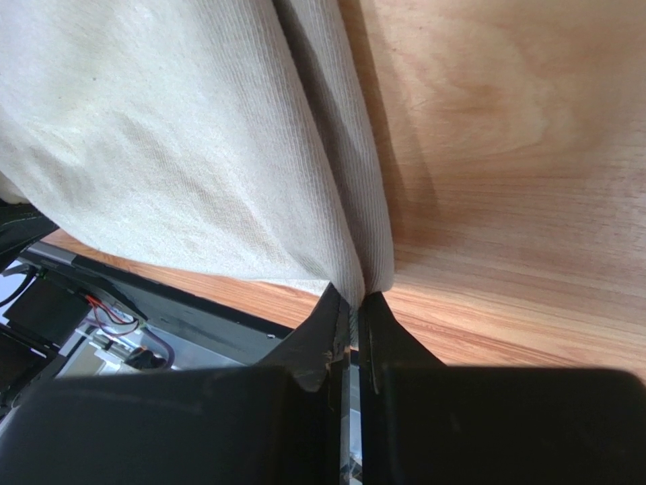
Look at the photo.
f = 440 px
Euclidean distance the spot at <525, 308> to the spot at <58, 352> (millimeters):
478
estimated depth of the spot at <525, 308> (millimeters):
124
farther item, the spot at <58, 352> vs the spot at <375, 89>:
spot at <58, 352>
spatial distance the spot at <575, 104> to the spot at <375, 89> (millimeters):
36
the spot at <575, 261> camera distance (millimeters):
98
the spot at <575, 104> distance from viewpoint (millimeters):
67
the spot at <468, 126> camera range (millimeters):
81
the spot at <42, 320> camera distance (millimeters):
454
